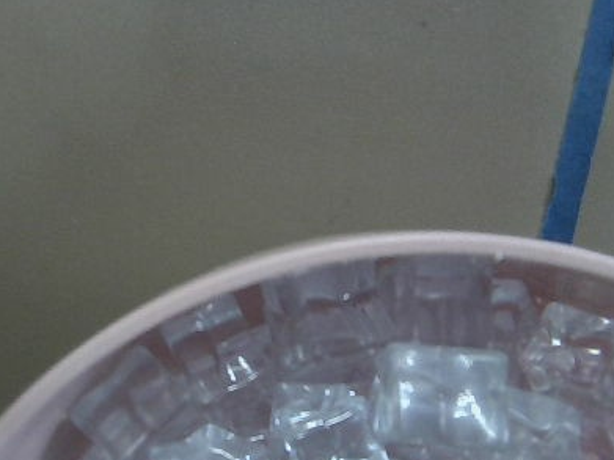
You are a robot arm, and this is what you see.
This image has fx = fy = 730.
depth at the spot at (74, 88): 20.5 cm.
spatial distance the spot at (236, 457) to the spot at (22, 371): 8.4 cm.
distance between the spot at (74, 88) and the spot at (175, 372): 8.8 cm.
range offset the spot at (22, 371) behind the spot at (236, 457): 4.4 cm.
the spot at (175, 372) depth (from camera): 17.7 cm.
